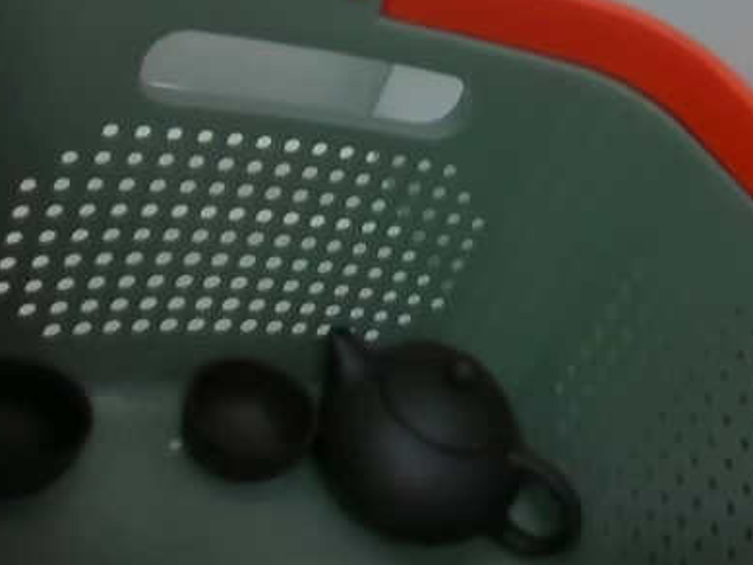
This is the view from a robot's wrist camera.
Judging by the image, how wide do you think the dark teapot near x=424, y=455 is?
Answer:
8.0 centimeters
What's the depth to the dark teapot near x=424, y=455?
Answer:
39.9 centimeters
